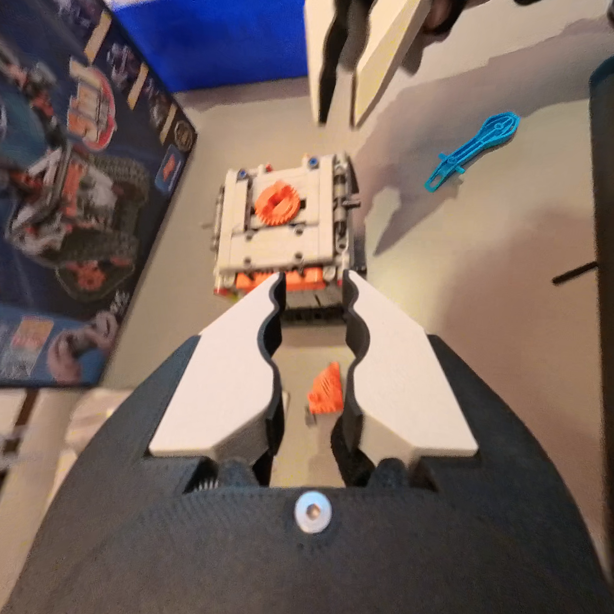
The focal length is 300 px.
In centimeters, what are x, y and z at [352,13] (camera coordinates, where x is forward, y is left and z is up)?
(17.7, -2.8, 17.7)

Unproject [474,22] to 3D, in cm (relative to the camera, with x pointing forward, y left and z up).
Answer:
(30.6, -17.7, 29.8)

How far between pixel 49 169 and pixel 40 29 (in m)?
0.09

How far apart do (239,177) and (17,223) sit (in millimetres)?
169

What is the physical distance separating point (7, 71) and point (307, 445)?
0.34 m

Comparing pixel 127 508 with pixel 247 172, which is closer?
pixel 127 508

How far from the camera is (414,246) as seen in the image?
262 mm

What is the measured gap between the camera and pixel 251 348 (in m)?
0.09

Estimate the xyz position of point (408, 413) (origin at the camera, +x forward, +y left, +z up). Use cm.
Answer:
(6.9, -2.4, -2.5)

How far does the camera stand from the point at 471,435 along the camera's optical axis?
0.06 meters

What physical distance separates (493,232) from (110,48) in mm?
362

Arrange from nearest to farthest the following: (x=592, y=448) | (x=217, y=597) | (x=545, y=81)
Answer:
(x=217, y=597)
(x=592, y=448)
(x=545, y=81)

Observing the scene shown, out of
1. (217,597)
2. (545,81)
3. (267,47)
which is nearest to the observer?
(217,597)

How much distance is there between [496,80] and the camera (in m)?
0.28

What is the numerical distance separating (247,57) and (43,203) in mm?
265

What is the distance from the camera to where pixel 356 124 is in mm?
168

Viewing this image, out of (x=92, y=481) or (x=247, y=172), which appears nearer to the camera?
(x=92, y=481)

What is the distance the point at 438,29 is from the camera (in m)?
0.17

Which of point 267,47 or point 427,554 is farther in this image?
point 267,47

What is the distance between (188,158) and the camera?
0.37 metres

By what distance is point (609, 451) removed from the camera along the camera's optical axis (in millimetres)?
187

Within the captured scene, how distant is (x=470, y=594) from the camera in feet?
0.13

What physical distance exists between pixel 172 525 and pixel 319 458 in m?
0.21
